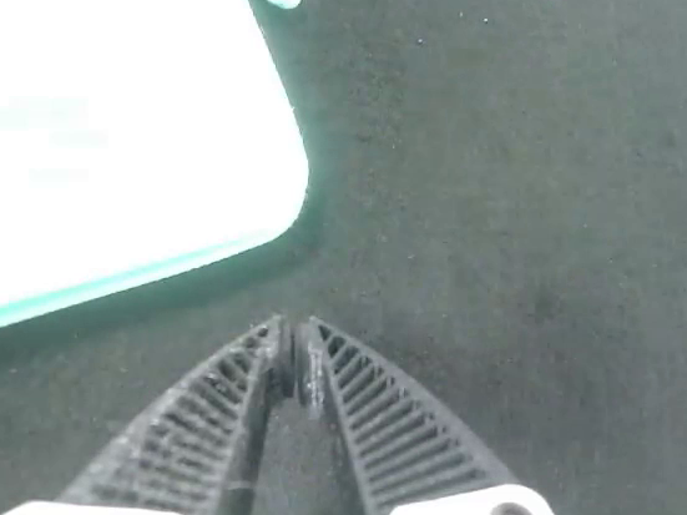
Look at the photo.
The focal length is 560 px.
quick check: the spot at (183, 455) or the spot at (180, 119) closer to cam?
spot at (183, 455)

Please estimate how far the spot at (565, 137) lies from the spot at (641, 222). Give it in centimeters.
4.4

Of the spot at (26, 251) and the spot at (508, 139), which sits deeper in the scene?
spot at (508, 139)

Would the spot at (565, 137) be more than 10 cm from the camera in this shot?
Yes

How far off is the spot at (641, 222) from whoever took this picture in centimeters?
21.9

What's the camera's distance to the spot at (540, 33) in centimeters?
24.9

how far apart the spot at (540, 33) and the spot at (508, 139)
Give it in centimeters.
6.2

